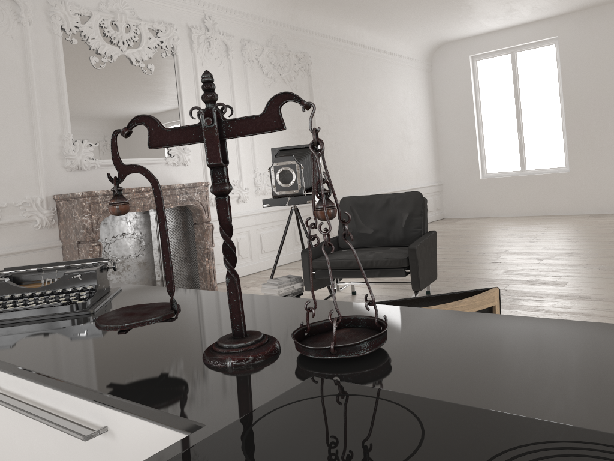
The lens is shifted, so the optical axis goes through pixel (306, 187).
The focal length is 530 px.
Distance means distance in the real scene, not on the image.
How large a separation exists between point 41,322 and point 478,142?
11.0 meters

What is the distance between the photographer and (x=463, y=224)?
1038 cm

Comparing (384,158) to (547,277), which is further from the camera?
(384,158)

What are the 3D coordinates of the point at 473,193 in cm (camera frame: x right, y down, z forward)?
(359, 12, 1140)

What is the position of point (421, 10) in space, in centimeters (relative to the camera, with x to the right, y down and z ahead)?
(194, -300, 896)

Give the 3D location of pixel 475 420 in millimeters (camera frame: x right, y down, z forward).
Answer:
(183, 252, 576)

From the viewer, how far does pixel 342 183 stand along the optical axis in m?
8.74

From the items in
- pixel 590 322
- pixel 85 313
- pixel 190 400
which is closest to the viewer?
pixel 190 400

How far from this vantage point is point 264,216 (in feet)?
23.5

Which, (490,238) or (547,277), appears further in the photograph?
(490,238)

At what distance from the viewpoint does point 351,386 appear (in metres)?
0.70

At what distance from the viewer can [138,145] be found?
5.71m

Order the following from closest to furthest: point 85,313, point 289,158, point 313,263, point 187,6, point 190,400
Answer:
point 190,400, point 85,313, point 313,263, point 289,158, point 187,6

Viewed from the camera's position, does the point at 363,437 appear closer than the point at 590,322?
Yes

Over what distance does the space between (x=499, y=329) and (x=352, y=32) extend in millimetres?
8761

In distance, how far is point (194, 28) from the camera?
639 cm

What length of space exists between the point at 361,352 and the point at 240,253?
6078mm

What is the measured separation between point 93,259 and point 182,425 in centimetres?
106

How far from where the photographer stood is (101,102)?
5.40 m

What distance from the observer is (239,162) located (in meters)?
6.87

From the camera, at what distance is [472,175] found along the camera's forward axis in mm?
11401

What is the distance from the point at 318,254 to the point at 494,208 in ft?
25.1

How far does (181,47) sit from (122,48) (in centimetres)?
82
